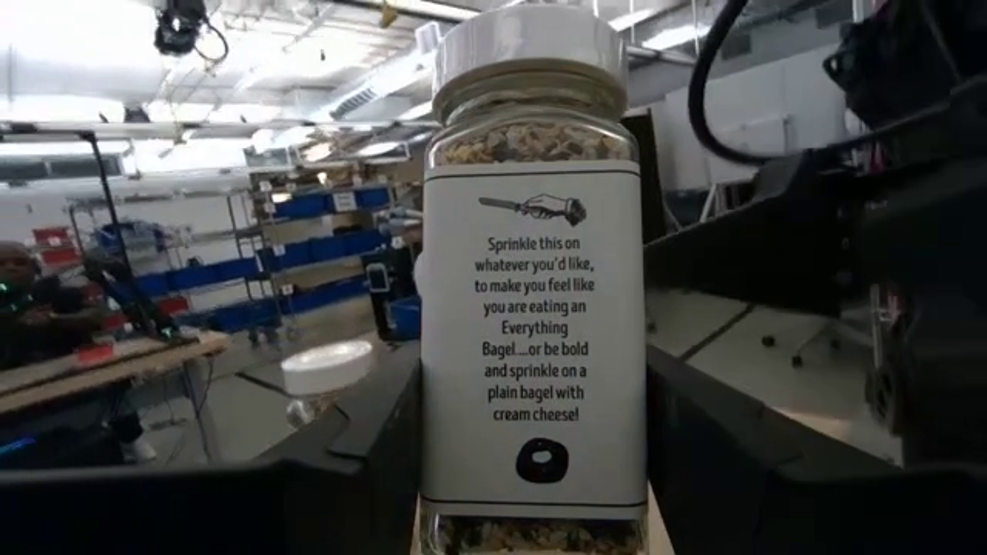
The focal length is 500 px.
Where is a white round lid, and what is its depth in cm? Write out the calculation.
Pixel: (327, 367)
Edges: (284, 379), (373, 357)
Size in the image = √((373 - 284)² + (379 - 357)²) = 92 px
Real size ≈ 4.2 cm
Distance = focal length · real size / size in the image = 500 · 4.2 / 92 = 22.8 cm
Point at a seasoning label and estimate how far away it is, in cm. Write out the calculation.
Pixel: (532, 284)
Edges: (528, 164), (536, 517)
Size in the image = √((536 - 528)² + (517 - 164)²) = 353 px
Real size ≈ 6.3 cm
Distance = focal length · real size / size in the image = 500 · 6.3 / 353 = 8.9 cm
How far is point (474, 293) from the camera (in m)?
0.09
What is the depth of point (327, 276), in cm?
397.4
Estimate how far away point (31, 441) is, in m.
1.75
